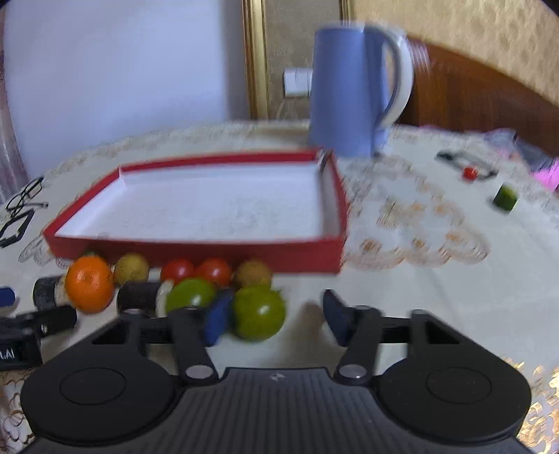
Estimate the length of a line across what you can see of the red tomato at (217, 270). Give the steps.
Real span ≈ 2.4 cm
Endpoints: (200, 264), (231, 276)
Apparent span = √((231 − 200)² + (276 − 264)²) = 33 px
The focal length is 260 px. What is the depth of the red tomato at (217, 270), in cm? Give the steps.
Distance from the camera = focal length × real span ÷ apparent span = 260 × 2.4 ÷ 33 = 18.9 cm
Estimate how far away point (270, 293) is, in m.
0.146
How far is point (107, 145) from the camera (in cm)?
65.1
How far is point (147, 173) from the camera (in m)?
0.351
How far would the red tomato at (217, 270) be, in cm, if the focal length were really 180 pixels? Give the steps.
Distance from the camera = focal length × real span ÷ apparent span = 180 × 2.4 ÷ 33 = 13.1 cm
